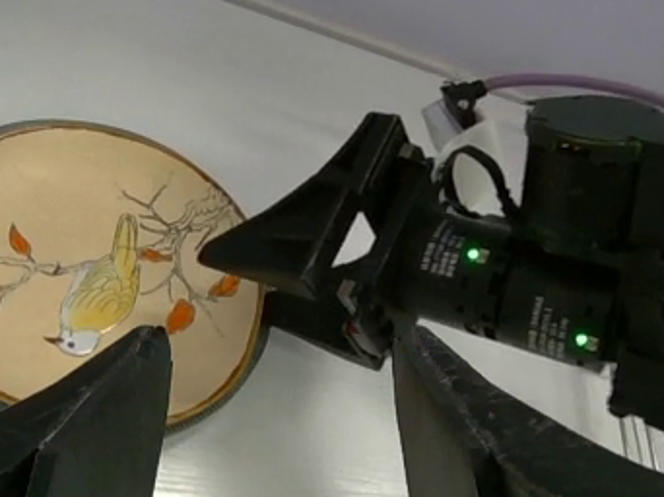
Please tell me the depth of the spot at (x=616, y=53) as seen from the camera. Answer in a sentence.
The distance between the camera and the spot at (x=616, y=53) comes out to 0.786 m.
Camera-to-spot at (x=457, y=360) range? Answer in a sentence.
The distance from the camera to the spot at (x=457, y=360) is 0.122 m.
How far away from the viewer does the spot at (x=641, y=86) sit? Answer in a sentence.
The camera is separated from the spot at (x=641, y=86) by 0.817 m.
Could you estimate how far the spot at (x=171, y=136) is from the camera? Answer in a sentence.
Relative to the camera, the spot at (x=171, y=136) sits at a depth of 0.537 m.
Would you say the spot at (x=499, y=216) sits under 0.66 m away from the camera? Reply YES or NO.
YES
